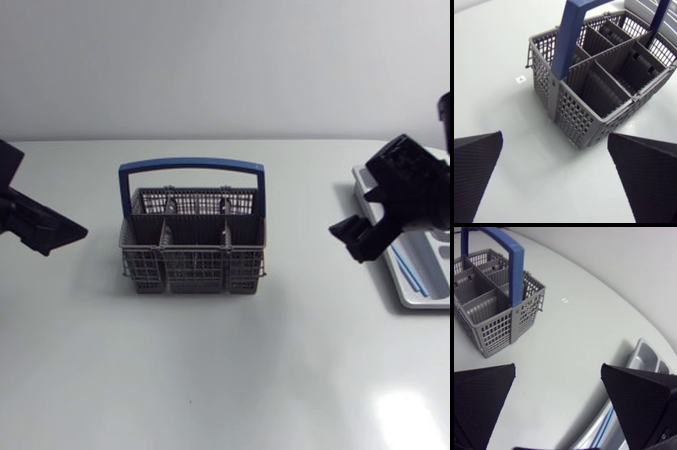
Straight-line distance, the surface at <475, 0> to the surface at <614, 201>: 66.3 centimeters.
From where the picture was taken, the surface at <649, 144> is about 7.2 centimeters away.
The surface at <475, 0> sits 44.9 centimeters from the camera.
The camera depth at the surface at <614, 201> is 24.3 centimeters.
Straight-line distance, the surface at <466, 124> to the surface at <672, 138>: 38.5 centimeters.
